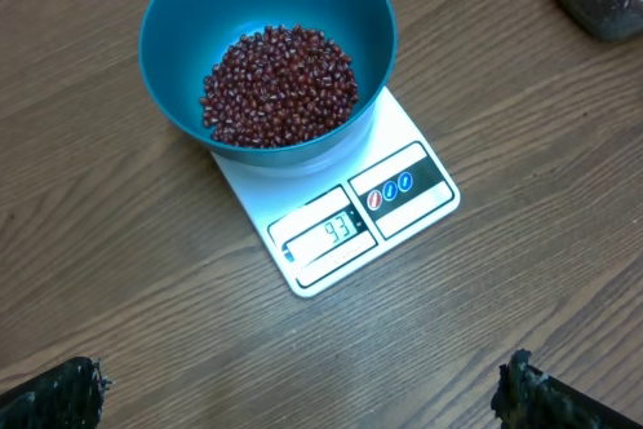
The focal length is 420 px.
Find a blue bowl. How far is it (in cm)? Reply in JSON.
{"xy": [193, 27], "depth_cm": 31.2}
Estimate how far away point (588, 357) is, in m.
0.310
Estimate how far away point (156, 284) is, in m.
0.333
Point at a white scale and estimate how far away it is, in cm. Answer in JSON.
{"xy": [336, 207], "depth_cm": 32.5}
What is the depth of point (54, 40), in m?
0.400
